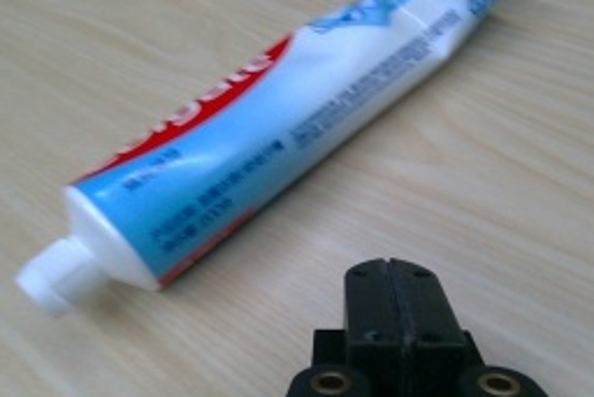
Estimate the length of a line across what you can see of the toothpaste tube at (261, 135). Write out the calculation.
Actual size ≈ 3.8 cm
Edges: (224, 81), (294, 182)
Apparent size = √((294 - 224)² + (182 - 81)²) = 123 px
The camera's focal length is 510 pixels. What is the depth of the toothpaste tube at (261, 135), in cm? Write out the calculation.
Depth = focal length · actual size / apparent size = 510 · 3.8 / 123 = 15.8 cm
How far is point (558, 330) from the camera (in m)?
0.14
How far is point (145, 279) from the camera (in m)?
0.14
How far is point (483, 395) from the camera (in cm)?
6.7
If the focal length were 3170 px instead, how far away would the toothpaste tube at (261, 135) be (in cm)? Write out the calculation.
Depth = focal length · actual size / apparent size = 3170 · 3.8 / 123 = 97.9 cm
